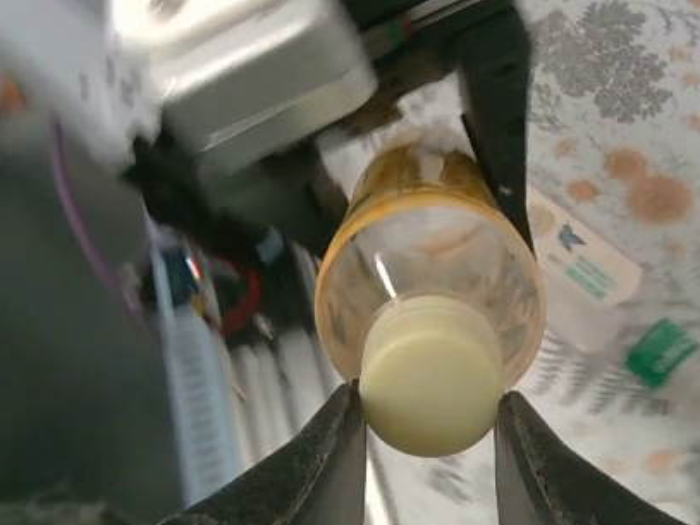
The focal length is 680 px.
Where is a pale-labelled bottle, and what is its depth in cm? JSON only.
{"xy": [585, 265], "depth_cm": 41.4}
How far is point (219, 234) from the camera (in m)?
0.499
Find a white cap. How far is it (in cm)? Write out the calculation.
Location: (430, 395)
Opposite edges: (430, 295), (430, 457)
Size in pixels = 457 − 295 = 162 px
Physical size ≈ 3.4 cm
Depth = focal length × physical size / size in pixels = 680 × 3.4 / 162 = 14.3 cm
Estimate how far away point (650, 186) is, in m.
0.501
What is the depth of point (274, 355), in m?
0.506
